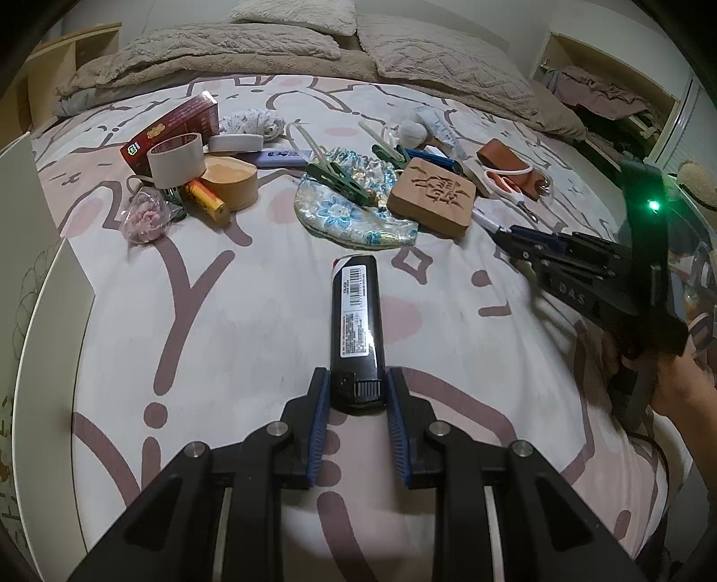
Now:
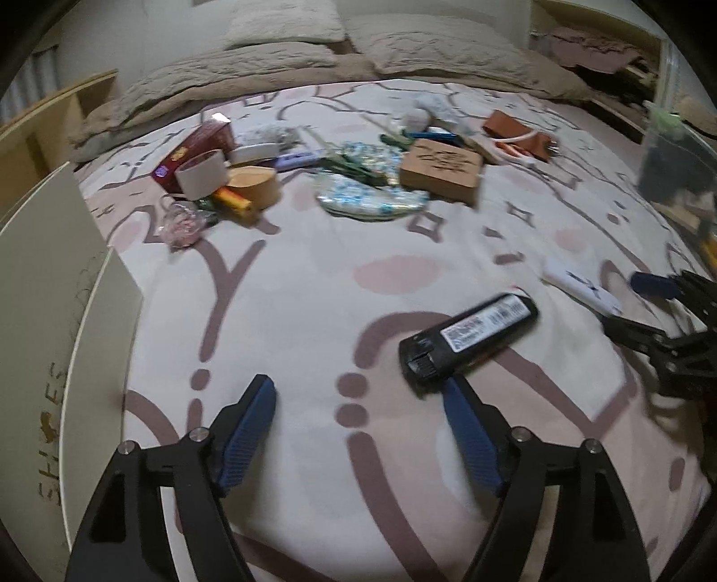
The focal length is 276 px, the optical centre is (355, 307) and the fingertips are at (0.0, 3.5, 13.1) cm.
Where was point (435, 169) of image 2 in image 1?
[429, 199]
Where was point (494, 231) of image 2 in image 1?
[480, 277]
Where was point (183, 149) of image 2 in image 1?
[160, 127]
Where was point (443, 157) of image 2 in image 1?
[437, 184]
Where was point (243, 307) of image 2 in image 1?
[204, 336]
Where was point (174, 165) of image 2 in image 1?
[147, 144]
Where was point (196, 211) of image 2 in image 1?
[162, 202]
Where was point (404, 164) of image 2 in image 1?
[397, 188]
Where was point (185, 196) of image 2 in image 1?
[154, 182]
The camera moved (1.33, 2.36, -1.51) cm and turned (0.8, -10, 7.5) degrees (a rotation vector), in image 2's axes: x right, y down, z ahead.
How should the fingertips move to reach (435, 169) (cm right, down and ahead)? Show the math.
In image 1: (429, 199)
Lens distortion: too large to triangulate
Depth by eye ~ 19.4 cm
Right of the camera ~ 6.4 cm
Down from the camera ~ -11.1 cm
From the fingertips = (right, down, depth) - fingertips = (6.4, -11.1, 19.4) - (0.0, 3.5, 13.1) = (6.4, -14.6, 6.3) cm
Would the fingertips close on that exact spot? no
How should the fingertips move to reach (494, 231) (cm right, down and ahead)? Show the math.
In image 1: (480, 277)
Lens distortion: too large to triangulate
Depth by eye ~ 17.6 cm
Right of the camera ~ 10.0 cm
Down from the camera ~ -5.5 cm
From the fingertips = (right, down, depth) - fingertips = (10.0, -5.5, 17.6) - (0.0, 3.5, 13.1) = (10.0, -9.0, 4.5) cm
Would the fingertips close on that exact spot? no
